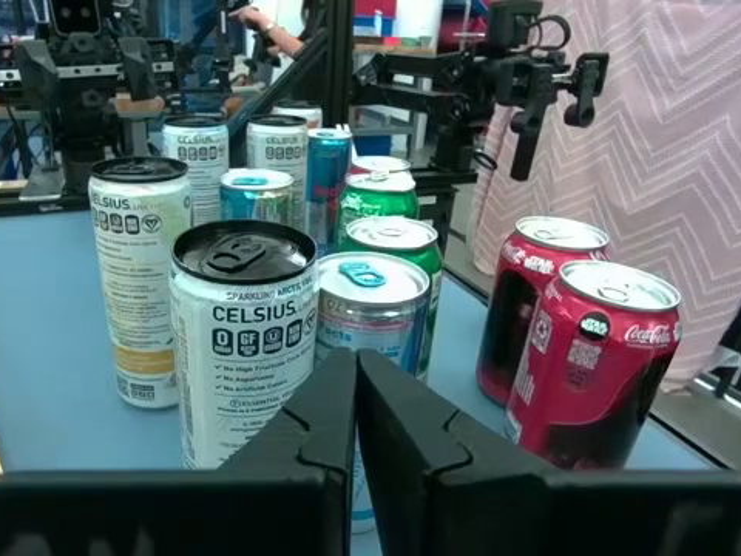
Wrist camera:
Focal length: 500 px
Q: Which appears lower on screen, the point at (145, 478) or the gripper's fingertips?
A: The point at (145, 478).
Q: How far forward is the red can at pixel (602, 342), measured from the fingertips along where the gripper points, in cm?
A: About 11.5 cm.
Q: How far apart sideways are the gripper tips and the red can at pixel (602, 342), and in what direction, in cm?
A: 12.9 cm right.
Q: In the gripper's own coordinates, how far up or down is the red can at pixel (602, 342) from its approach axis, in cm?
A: 5.2 cm down.
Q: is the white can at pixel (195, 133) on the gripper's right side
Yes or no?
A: No.
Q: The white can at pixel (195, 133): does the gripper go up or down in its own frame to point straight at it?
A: Up.
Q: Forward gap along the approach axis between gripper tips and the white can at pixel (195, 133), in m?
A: About 0.326 m.
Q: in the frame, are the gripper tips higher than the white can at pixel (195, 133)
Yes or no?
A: No.
